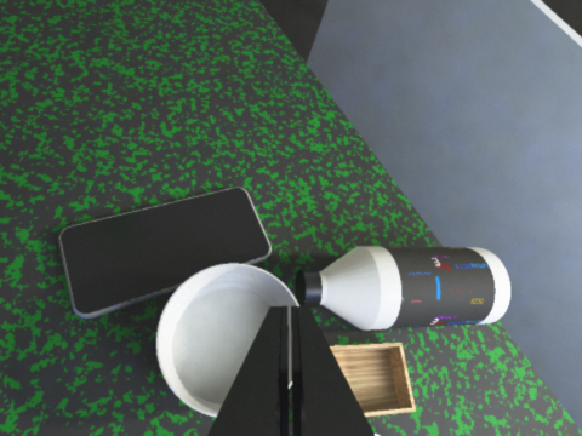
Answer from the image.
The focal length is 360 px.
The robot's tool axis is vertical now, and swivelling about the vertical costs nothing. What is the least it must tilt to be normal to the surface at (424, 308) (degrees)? Around 46 degrees
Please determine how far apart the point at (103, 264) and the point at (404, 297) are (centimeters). Around 23.3 centimetres
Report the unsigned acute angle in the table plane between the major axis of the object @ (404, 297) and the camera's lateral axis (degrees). Around 5 degrees
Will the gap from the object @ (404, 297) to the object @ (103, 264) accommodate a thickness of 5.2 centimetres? Nope
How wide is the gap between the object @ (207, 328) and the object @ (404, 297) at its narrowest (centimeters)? Around 0.6 centimetres
